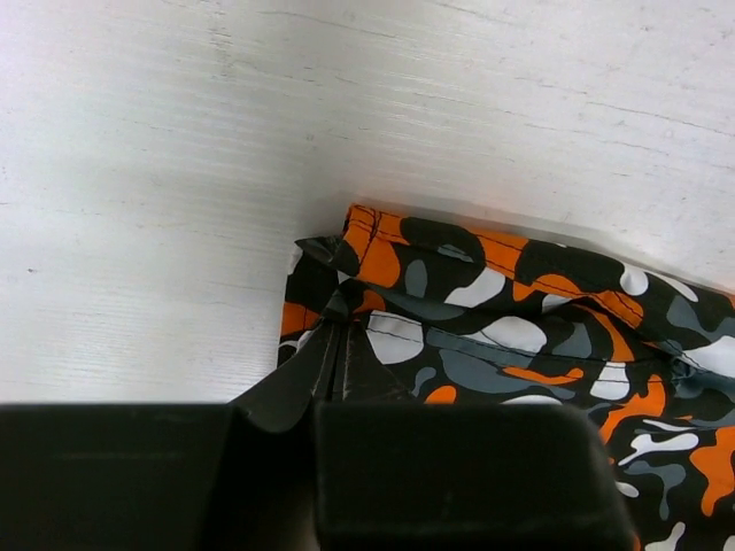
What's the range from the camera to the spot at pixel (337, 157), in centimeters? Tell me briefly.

Maybe 13.7 cm.

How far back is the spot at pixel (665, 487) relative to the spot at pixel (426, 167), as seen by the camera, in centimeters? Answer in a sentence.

The spot at pixel (665, 487) sits 8.7 cm further back.

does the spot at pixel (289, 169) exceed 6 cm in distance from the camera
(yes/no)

yes

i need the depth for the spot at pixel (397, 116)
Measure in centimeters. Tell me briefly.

12.9 cm or so.

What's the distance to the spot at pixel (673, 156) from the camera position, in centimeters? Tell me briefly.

About 13.9 cm.

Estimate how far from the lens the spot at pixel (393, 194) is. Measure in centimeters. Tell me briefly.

Roughly 14.6 cm from the viewpoint.

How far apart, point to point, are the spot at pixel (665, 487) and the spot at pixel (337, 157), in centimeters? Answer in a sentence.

I get 23.4 cm.

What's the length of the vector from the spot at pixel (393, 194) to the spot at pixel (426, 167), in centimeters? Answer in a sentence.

The distance is about 1.4 cm.

